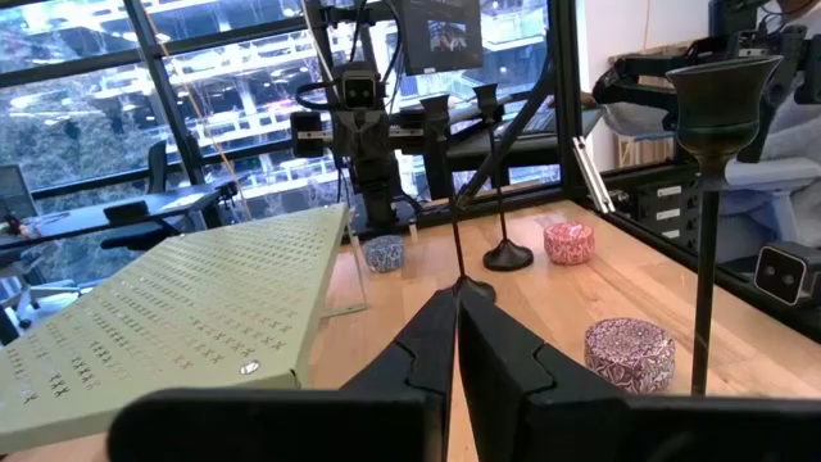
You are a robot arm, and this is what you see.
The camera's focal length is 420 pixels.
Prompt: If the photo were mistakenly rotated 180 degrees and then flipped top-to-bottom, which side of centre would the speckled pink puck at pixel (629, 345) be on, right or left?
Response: Left.

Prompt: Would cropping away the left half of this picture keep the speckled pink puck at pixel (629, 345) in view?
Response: Yes.

